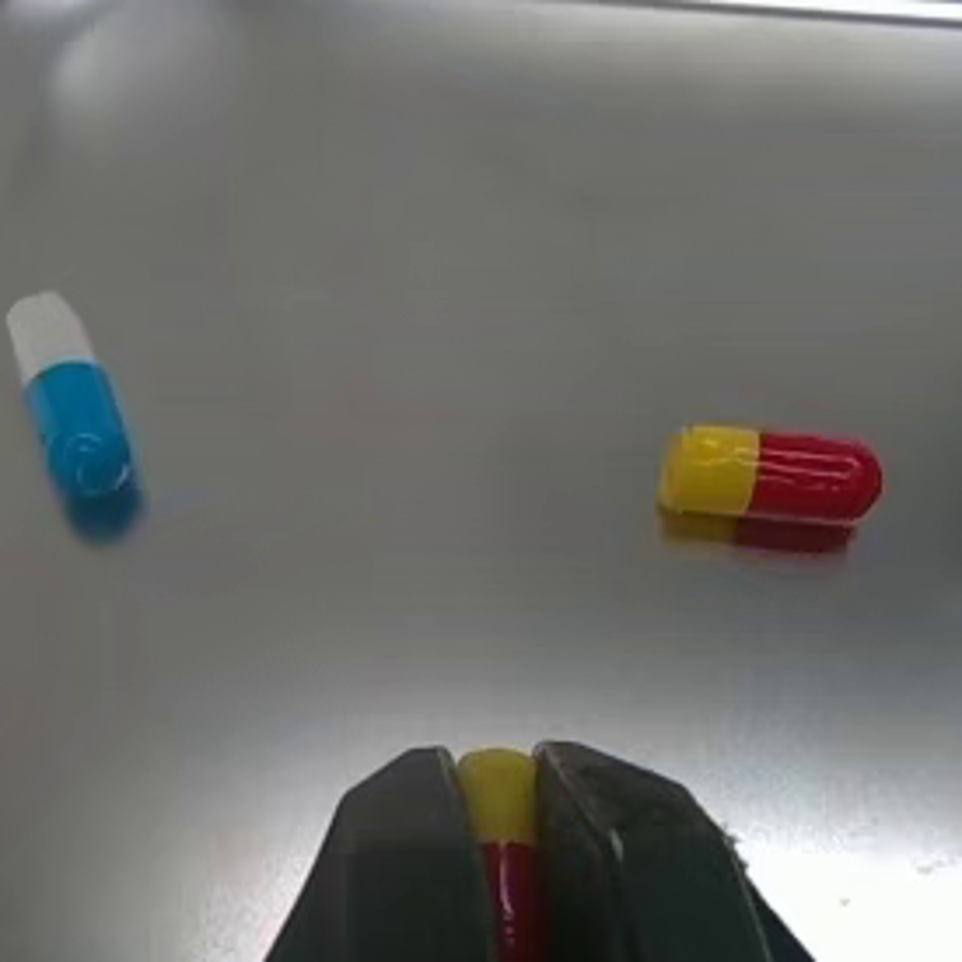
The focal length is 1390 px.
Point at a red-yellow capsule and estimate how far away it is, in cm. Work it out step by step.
Location: (718, 467)
Edge pixels: (661, 465), (880, 489)
Size in pixels = sqrt((880 - 661)^2 + (489 - 465)^2) = 220 px
Real size: about 1.8 cm
Depth = focal length * real size / size in pixels = 1390 * 1.8 / 220 = 11.4 cm
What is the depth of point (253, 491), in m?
0.12
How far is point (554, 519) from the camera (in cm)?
11.6
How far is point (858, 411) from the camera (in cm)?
12.1
